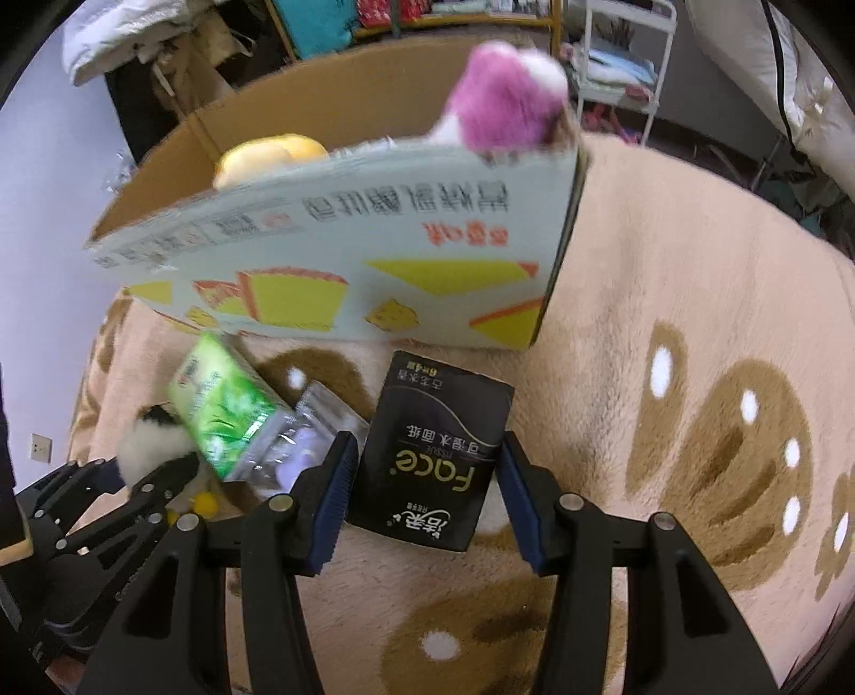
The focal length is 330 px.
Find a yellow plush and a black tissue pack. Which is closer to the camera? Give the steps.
Yellow plush: at (267, 155), depth ≈ 12.8 cm
Black tissue pack: at (436, 455), depth ≈ 10.5 cm
Depths: 10.5 < 12.8
Answer: black tissue pack
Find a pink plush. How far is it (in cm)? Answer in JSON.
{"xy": [508, 102], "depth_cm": 7.3}
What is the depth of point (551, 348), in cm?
16.4
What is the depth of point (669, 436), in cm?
13.8
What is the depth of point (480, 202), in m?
0.078
